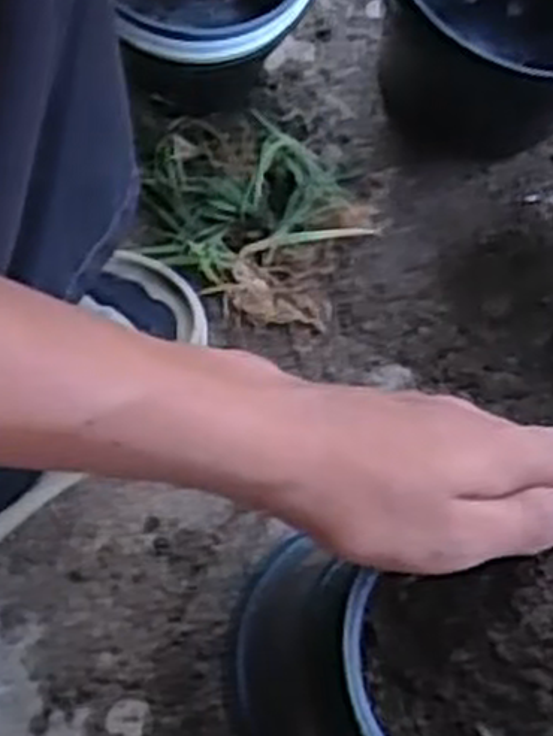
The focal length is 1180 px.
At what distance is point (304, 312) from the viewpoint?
26.67 inches

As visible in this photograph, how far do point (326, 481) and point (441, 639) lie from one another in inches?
3.71

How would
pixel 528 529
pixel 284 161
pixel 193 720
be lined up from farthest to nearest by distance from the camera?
pixel 284 161 > pixel 193 720 > pixel 528 529

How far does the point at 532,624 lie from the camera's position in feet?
1.420

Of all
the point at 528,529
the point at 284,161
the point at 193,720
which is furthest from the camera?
the point at 284,161

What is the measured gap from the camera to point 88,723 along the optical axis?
0.618 meters

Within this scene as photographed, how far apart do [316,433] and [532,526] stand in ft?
0.300

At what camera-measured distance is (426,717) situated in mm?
447

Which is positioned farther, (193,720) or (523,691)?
(193,720)

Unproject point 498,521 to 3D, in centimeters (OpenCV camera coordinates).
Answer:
(7.7, 5.4, 41.8)

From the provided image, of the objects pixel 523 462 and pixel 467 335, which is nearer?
pixel 523 462

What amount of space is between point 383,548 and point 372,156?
0.376 m

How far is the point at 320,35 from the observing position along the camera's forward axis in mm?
743

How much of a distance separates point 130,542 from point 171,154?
0.731 ft

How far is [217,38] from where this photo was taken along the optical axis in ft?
1.996

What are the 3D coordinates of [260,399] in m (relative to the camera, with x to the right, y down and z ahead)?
(-0.005, 0.010, 0.381)

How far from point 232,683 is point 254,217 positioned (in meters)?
0.253

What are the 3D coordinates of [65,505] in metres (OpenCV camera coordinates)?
(-0.118, 0.076, 0.648)

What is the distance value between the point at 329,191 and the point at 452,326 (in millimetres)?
108

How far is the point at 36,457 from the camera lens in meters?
0.335

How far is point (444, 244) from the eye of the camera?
2.346ft

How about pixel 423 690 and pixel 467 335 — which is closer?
pixel 423 690

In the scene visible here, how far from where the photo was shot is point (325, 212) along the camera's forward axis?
2.169ft
